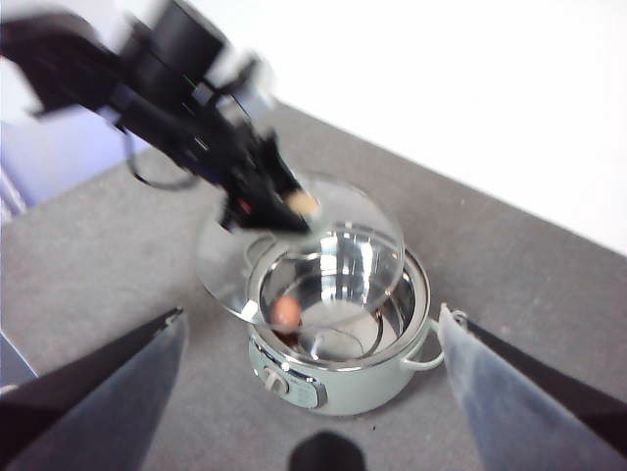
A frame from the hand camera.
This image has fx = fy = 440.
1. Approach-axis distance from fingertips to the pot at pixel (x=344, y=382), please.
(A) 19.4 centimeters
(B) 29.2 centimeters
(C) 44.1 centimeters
B
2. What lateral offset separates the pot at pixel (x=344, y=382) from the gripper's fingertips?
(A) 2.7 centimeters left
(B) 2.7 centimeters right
B
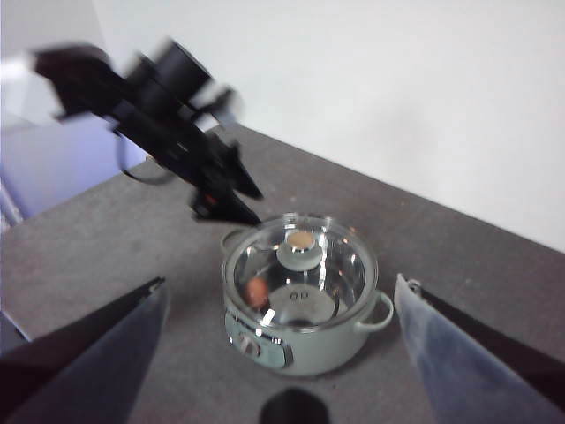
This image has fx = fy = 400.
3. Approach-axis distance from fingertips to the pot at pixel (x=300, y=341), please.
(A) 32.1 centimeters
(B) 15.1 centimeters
A
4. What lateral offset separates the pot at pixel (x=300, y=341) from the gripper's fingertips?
1.6 centimeters right.
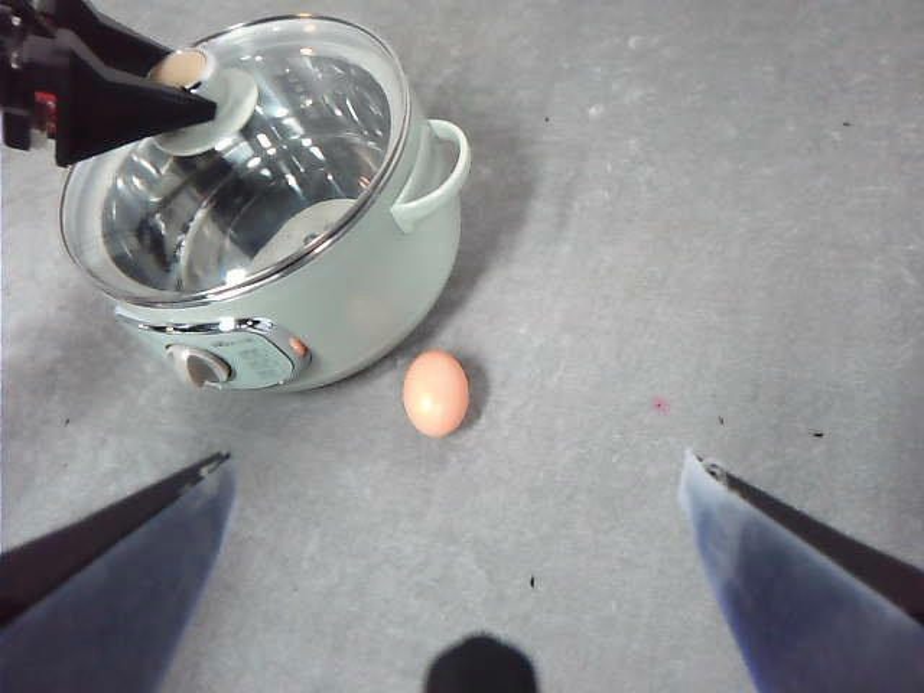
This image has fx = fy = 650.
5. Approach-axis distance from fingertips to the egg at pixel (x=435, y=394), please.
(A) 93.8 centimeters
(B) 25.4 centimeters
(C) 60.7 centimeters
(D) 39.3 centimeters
B
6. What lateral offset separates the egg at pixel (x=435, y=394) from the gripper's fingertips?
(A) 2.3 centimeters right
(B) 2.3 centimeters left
B
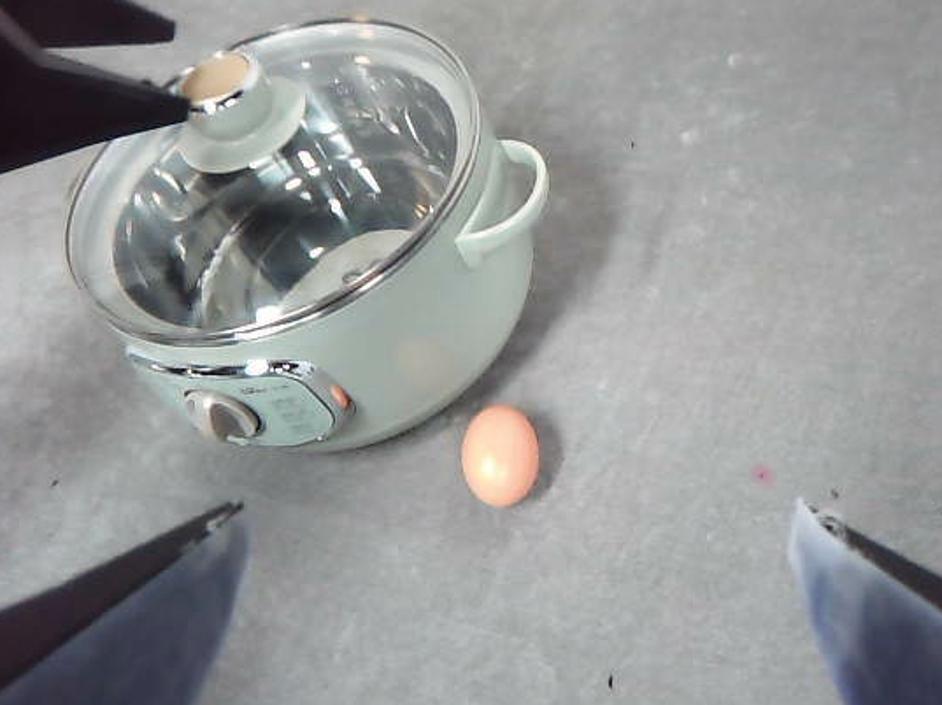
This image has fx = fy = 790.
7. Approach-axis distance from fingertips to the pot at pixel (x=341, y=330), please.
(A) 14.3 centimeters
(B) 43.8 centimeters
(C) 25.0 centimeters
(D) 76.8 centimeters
C
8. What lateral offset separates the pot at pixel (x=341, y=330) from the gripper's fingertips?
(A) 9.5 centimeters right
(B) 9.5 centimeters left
B
